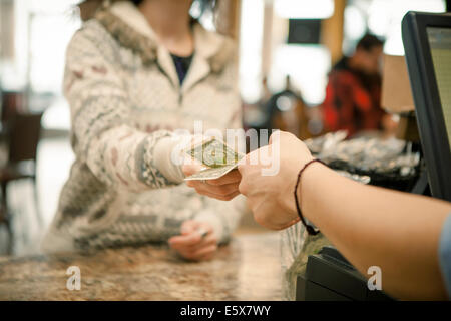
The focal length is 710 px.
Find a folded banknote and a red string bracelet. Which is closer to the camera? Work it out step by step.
Folded banknote: at (213, 158), depth: about 71.6 cm
Red string bracelet: at (298, 207), depth: about 60.6 cm
Compare the depths: 60.6 < 71.6
Closer: red string bracelet
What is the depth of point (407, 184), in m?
0.823
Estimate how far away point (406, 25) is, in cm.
63.5
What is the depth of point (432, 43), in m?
0.632
